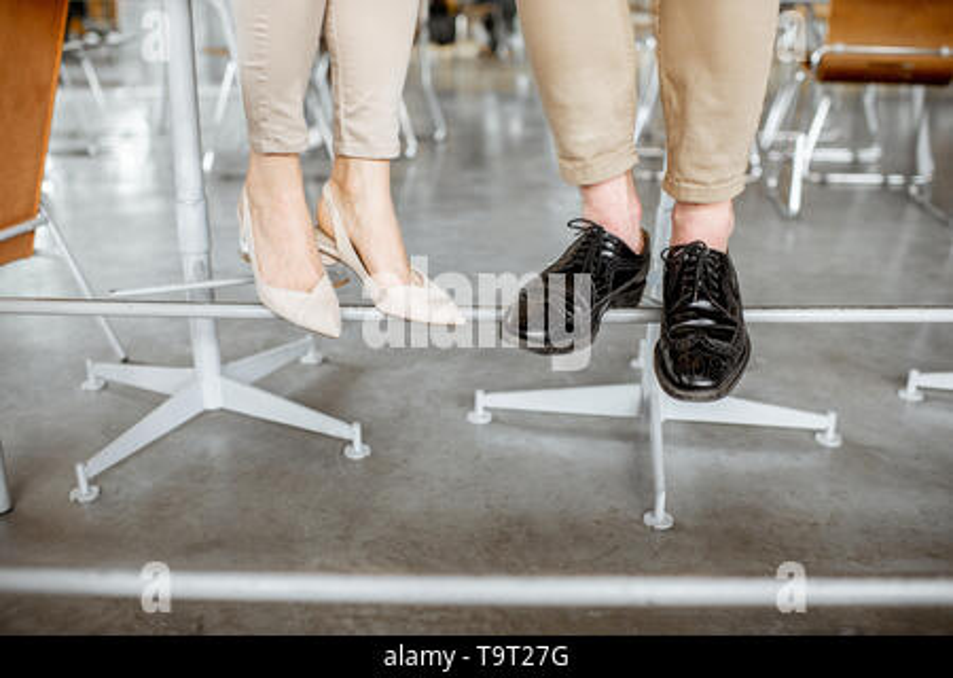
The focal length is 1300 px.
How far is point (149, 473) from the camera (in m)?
1.766
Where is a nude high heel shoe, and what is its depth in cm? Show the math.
Location: (284, 299)
Endpoints: (240, 204), (335, 337)
Size in pixels = √((335 - 240)² + (337 - 204)²) = 163 px
True size ≈ 20.1 cm
Distance = focal length · true size / size in pixels = 1300 · 20.1 / 163 = 160.3 cm
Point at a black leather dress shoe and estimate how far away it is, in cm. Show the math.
Location: (702, 325)
Endpoints: (699, 242), (702, 401)
Size in pixels = √((702 - 699)² + (401 - 242)²) = 159 px
True size ≈ 18.9 cm
Distance = focal length · true size / size in pixels = 1300 · 18.9 / 159 = 154.5 cm
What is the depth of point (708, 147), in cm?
156.1
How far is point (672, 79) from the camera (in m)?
1.575
